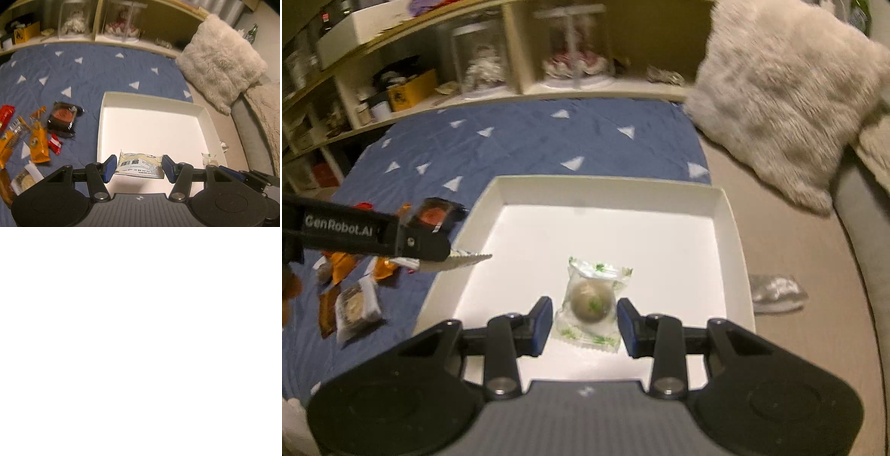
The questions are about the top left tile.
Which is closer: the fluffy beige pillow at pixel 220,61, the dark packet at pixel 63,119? the dark packet
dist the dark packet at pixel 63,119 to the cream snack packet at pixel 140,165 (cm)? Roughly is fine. approx. 22 centimeters
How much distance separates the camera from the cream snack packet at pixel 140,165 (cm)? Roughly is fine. approx. 14 centimeters
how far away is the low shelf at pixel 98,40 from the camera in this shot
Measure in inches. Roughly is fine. approx. 21 inches
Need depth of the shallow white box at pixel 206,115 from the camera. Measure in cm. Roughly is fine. approx. 39 centimeters
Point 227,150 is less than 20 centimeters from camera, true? no
